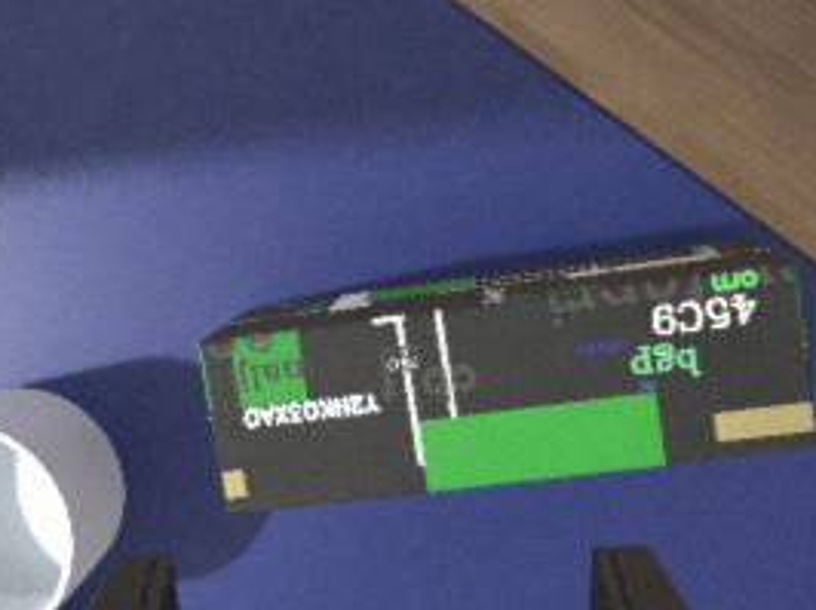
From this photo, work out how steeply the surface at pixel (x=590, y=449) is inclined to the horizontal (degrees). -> 0
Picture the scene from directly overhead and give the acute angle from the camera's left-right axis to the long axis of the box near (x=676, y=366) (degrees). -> 9
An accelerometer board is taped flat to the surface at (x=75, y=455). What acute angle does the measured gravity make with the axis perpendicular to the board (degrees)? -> 89
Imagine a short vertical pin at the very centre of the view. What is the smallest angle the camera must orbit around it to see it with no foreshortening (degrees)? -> 79
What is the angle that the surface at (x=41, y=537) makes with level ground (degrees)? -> 0
